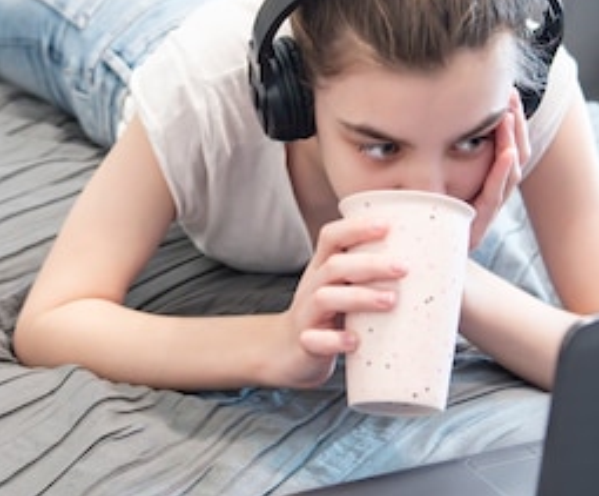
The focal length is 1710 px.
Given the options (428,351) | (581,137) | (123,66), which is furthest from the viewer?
(123,66)

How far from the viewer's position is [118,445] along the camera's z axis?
3.78 ft

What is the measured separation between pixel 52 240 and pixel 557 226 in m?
0.44

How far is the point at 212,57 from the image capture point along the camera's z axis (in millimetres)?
1335

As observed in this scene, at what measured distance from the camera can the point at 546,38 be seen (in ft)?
4.03

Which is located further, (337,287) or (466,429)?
(466,429)

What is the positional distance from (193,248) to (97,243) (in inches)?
8.9

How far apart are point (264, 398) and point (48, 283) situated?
187 millimetres

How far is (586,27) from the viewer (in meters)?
3.10

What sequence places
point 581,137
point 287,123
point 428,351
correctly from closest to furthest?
point 428,351 < point 287,123 < point 581,137

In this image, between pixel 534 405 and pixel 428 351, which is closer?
pixel 428 351

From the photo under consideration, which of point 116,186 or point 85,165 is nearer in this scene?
point 116,186

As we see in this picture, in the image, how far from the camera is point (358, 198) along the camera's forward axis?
102cm

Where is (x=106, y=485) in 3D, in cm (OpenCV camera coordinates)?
(-12, 15, 111)

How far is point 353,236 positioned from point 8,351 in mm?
406

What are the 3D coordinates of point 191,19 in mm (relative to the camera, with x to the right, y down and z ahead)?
(-89, -188, 1407)

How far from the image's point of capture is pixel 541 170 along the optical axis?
1.40 meters

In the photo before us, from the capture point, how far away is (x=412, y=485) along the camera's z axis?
1095 millimetres

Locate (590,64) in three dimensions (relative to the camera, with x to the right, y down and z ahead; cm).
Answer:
(54, -34, 313)

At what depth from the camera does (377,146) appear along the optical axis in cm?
115

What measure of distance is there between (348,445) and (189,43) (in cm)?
36

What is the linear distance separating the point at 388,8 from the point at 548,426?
428 millimetres

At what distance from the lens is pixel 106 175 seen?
4.34 ft
